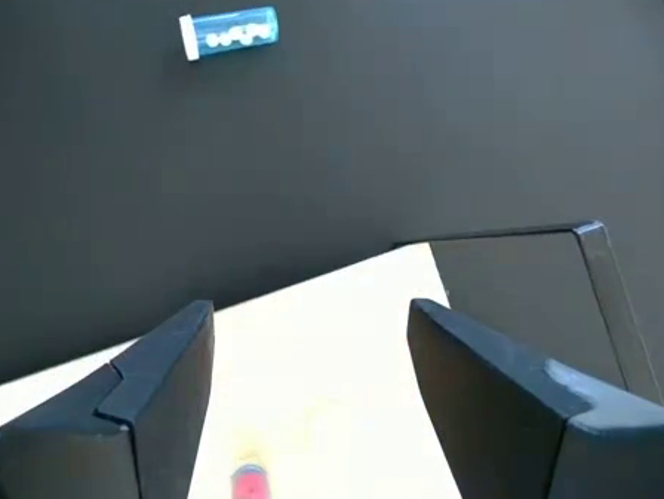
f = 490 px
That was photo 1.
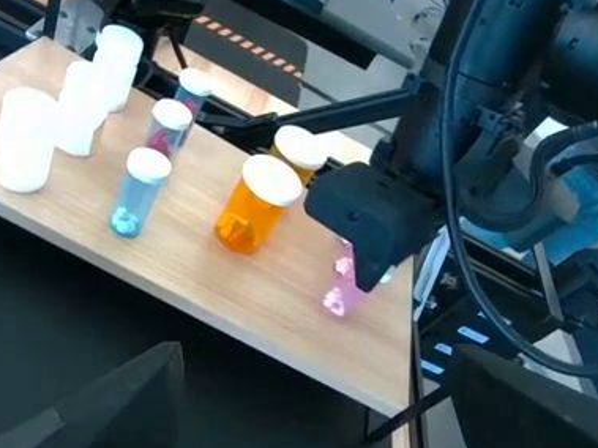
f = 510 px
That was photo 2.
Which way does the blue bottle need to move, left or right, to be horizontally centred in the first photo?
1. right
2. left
1
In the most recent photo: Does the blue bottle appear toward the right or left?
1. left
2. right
1
